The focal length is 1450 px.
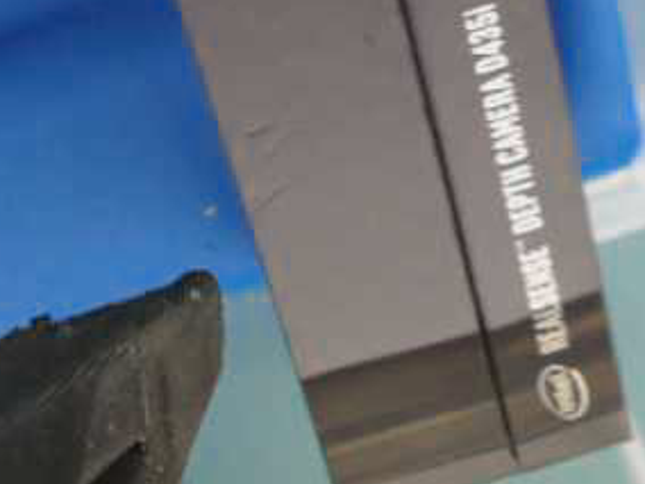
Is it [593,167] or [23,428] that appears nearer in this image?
[23,428]

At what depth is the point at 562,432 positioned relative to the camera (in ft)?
0.806

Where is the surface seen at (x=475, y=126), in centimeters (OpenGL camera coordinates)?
(2.3, 1.8, -21.9)

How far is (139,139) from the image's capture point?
30.9 cm

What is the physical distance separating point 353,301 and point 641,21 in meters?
0.114

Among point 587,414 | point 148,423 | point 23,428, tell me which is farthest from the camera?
point 587,414

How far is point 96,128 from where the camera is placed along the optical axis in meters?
0.308

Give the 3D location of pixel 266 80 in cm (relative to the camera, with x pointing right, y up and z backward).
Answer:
(-0.8, 2.3, -21.2)

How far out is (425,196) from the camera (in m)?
0.223

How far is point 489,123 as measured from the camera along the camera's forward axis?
0.719 ft

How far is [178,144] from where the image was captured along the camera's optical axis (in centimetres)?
31.1

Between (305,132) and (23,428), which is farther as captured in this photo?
(305,132)

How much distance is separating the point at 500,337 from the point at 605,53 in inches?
3.78

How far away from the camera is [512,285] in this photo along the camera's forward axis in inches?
9.13

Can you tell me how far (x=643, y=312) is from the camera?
0.960ft

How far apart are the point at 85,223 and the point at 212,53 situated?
0.115 meters

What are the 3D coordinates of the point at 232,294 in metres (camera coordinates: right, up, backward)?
(-0.020, -0.012, -0.330)

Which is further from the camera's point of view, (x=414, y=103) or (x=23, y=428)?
(x=414, y=103)

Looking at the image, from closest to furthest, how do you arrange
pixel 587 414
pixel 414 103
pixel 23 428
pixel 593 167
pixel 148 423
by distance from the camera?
1. pixel 23 428
2. pixel 148 423
3. pixel 414 103
4. pixel 587 414
5. pixel 593 167

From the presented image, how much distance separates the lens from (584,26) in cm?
30.3

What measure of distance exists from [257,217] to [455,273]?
3.3cm
